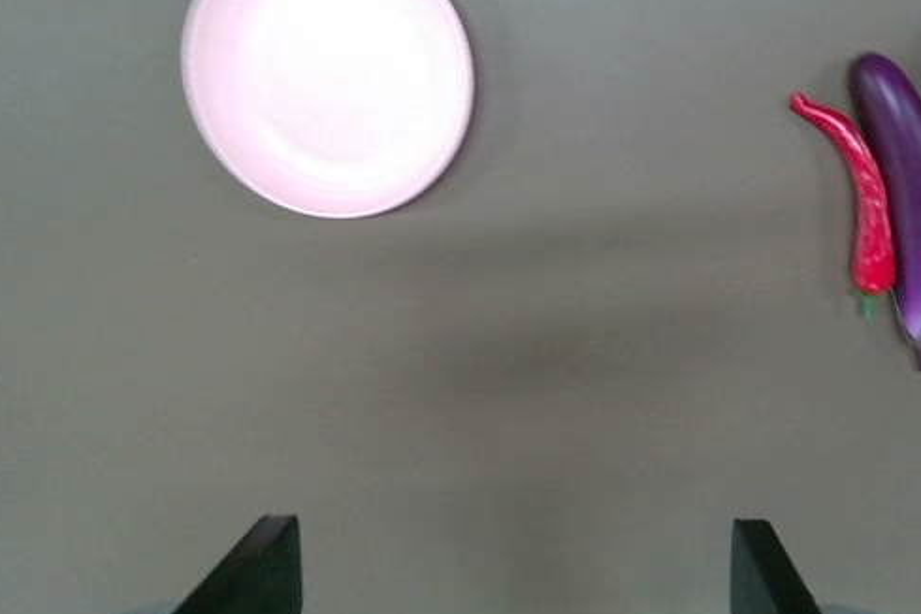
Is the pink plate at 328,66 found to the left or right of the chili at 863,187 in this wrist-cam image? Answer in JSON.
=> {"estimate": "left"}
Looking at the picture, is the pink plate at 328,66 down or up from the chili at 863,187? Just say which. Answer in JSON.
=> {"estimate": "up"}
